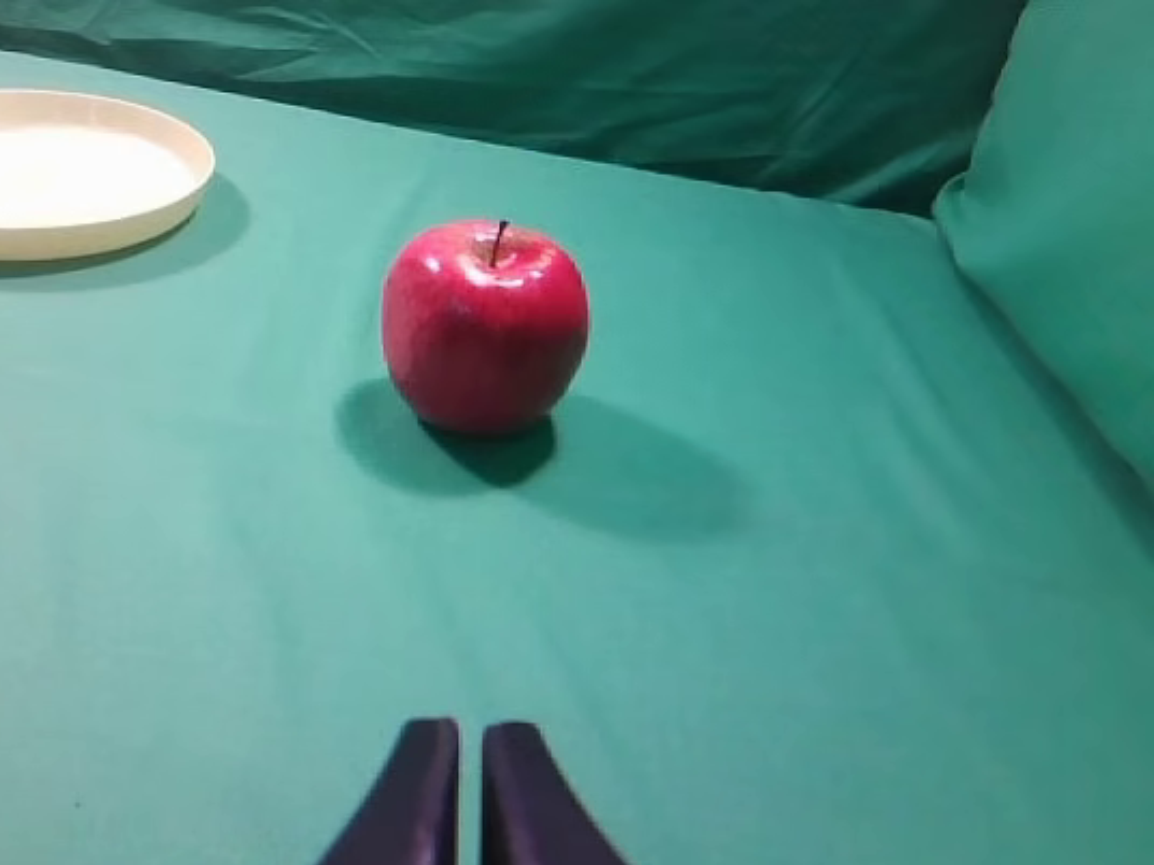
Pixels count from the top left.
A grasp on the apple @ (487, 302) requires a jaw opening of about 7.6 cm.
